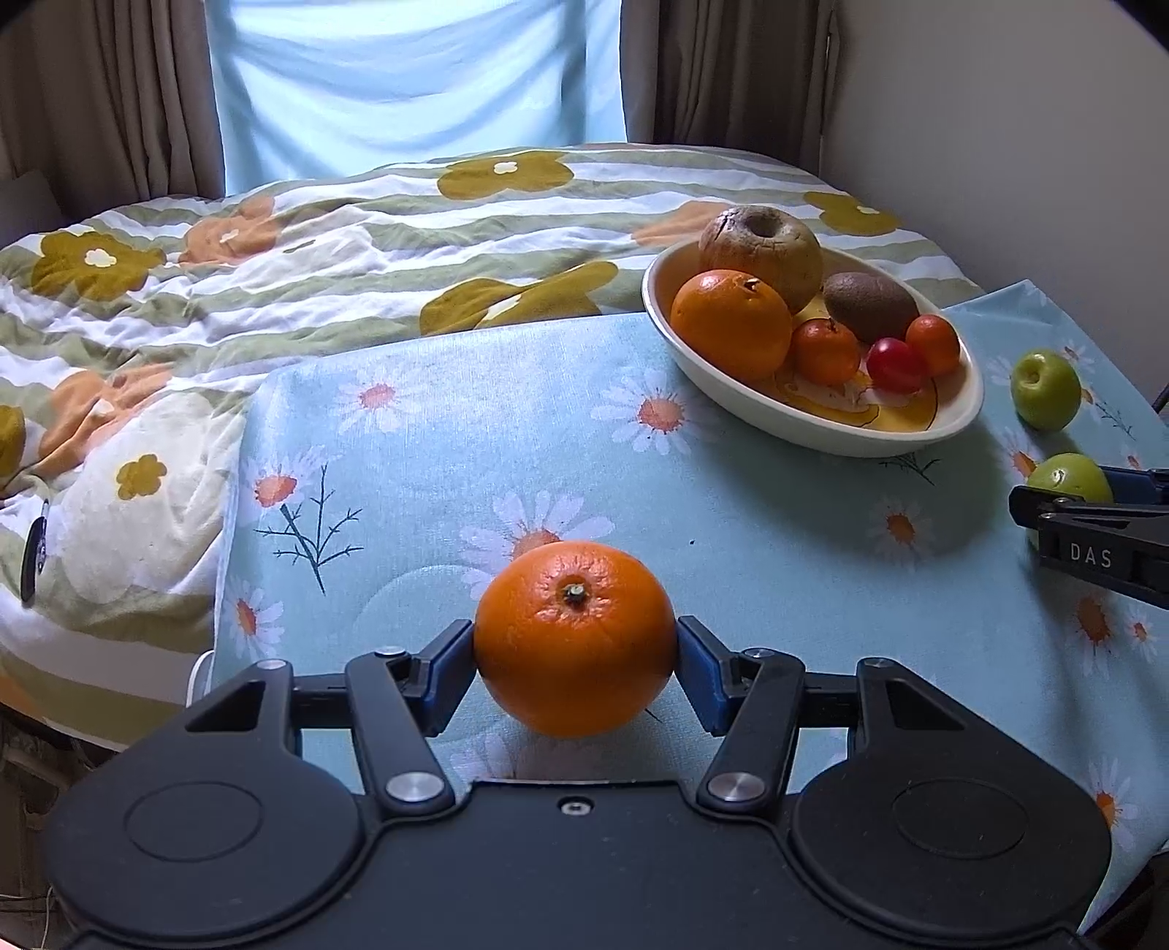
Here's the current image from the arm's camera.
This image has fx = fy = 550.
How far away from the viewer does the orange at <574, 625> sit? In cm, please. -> 12.6 centimetres.
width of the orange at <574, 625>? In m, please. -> About 0.051 metres across.
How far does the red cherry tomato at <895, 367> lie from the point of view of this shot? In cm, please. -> I'd estimate 25.0 centimetres.
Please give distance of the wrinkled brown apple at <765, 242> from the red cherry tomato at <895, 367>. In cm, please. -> Just about 9.7 centimetres.
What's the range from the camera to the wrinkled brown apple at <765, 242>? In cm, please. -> Looks like 25.3 centimetres.
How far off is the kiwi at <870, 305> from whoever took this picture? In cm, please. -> Close to 27.2 centimetres.
